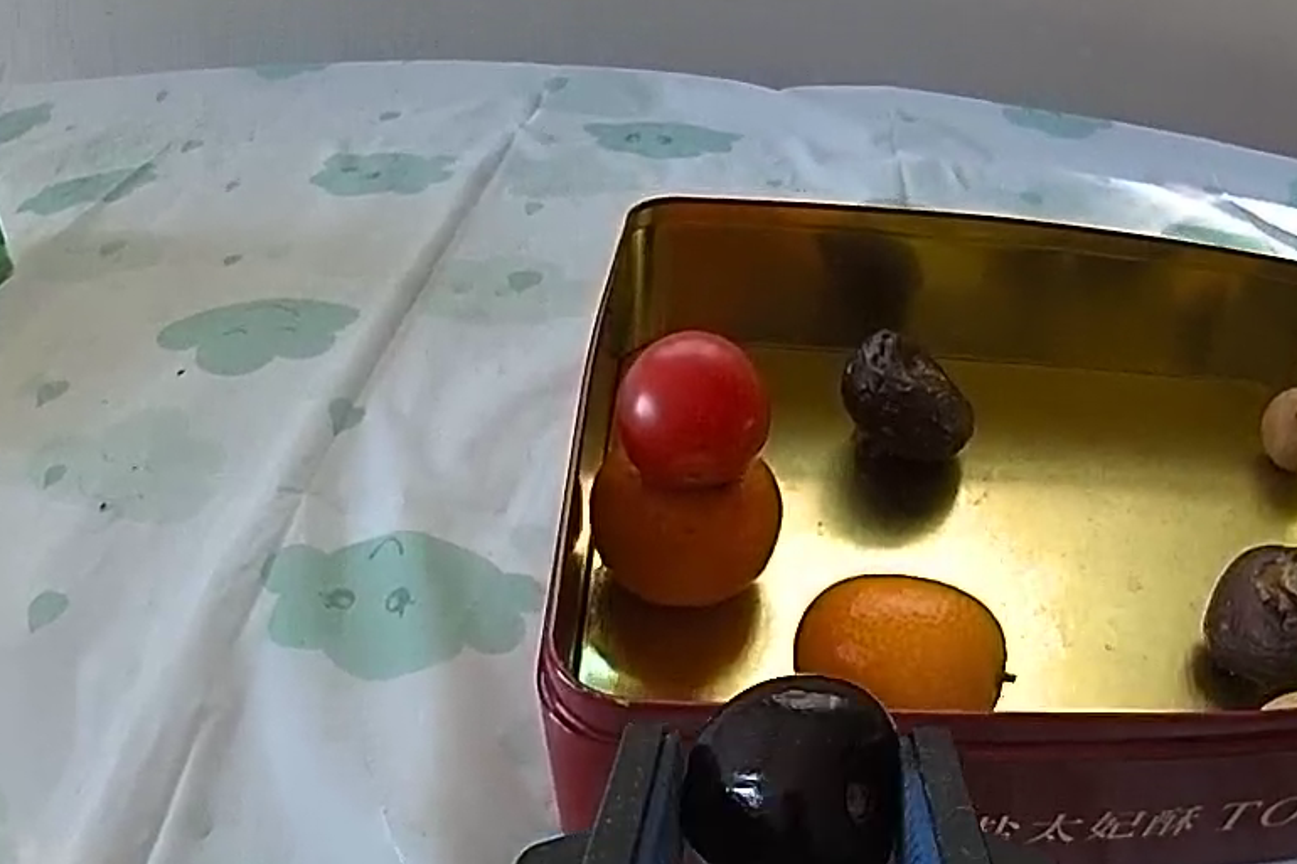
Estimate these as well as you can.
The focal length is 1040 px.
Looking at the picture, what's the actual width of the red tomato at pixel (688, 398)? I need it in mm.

30 mm

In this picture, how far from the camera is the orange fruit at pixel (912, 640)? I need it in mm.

187 mm

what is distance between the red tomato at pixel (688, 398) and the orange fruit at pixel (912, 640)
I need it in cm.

6.2 cm

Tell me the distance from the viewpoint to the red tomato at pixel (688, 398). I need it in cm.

19.7 cm

